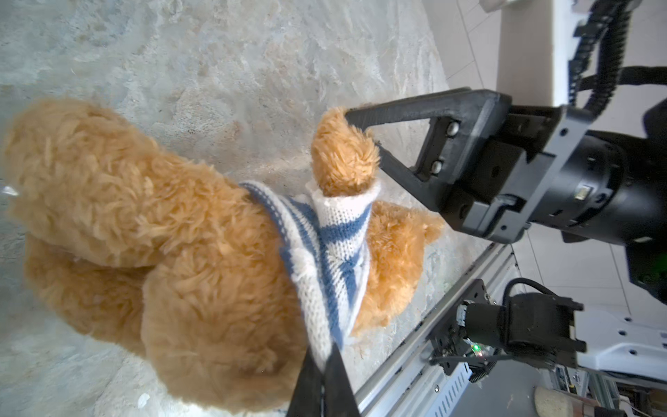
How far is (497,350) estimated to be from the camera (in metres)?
0.396

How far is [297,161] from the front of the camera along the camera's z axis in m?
0.291

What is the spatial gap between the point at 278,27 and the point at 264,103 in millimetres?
111

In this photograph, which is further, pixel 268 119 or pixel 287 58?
pixel 287 58

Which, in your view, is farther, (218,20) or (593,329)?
(593,329)

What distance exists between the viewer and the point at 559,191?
0.137 m

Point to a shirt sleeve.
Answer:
(343, 228)

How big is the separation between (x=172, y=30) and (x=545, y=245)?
805 millimetres

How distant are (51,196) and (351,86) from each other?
0.365 metres

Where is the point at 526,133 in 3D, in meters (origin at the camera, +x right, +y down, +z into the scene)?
(0.113, -0.045, 0.128)

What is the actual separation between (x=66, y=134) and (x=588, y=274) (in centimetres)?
84.5

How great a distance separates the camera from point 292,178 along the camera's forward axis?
0.282 metres

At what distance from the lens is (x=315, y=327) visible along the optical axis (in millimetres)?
86

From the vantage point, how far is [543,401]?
0.524 meters

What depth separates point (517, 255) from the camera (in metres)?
0.619

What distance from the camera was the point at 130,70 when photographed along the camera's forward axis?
20.7cm

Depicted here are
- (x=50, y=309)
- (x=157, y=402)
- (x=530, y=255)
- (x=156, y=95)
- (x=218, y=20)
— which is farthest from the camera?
(x=530, y=255)

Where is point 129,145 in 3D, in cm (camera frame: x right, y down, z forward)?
(-8.9, -3.3, 10.8)
